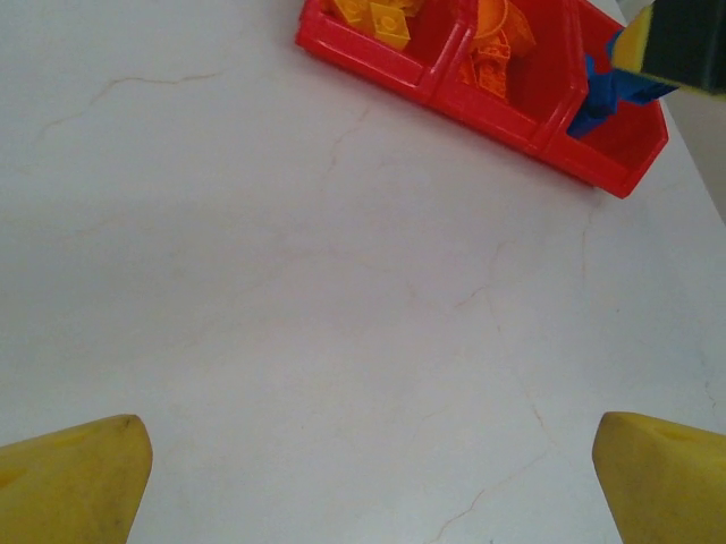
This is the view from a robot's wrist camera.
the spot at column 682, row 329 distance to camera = 47 centimeters
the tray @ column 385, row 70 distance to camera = 36 centimeters
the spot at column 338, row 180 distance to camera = 35 centimeters
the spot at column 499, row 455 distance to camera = 32 centimeters
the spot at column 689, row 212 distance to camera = 56 centimeters
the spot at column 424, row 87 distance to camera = 37 centimeters
